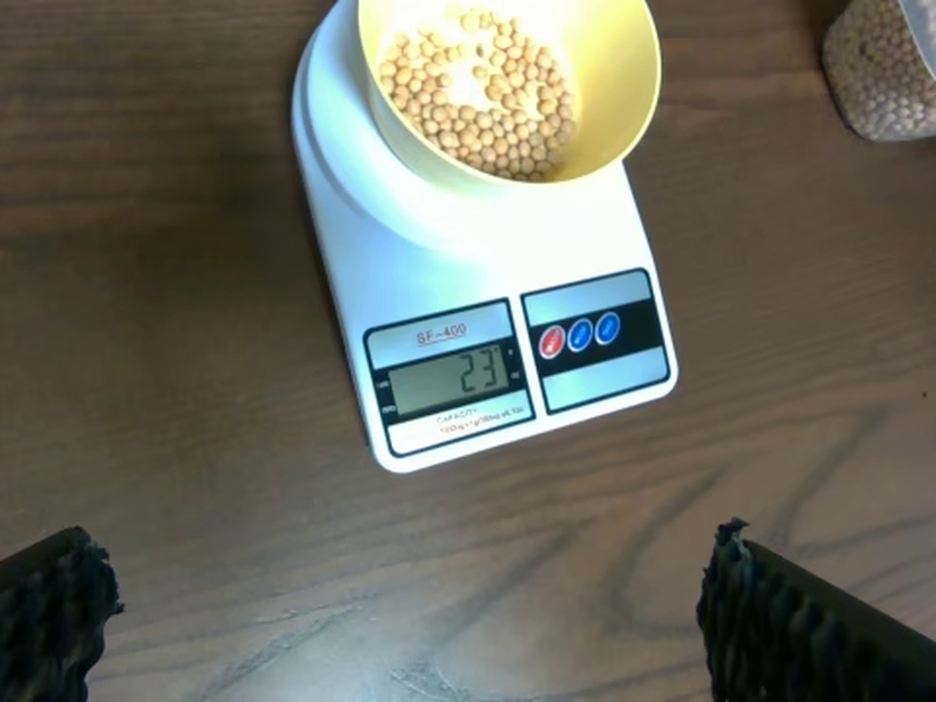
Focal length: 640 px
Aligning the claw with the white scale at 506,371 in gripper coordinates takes 41 millimeters right and 58 millimeters down.
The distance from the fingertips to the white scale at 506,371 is 189 millimeters.
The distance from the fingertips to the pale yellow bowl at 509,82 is 238 millimeters.
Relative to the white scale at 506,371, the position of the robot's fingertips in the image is lower.
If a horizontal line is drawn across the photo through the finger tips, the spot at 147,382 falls above it.
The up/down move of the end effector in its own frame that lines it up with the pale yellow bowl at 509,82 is 57 millimeters up.
